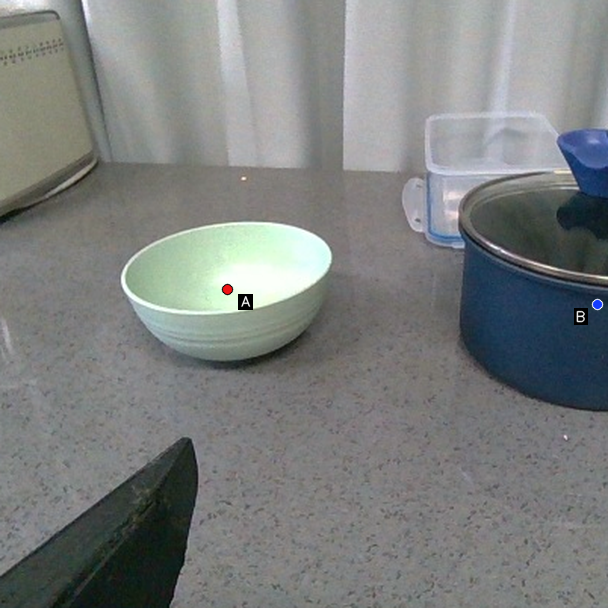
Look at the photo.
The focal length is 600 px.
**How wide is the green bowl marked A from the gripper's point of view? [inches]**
~4.6 inches

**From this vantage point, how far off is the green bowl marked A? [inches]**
~17.4 inches

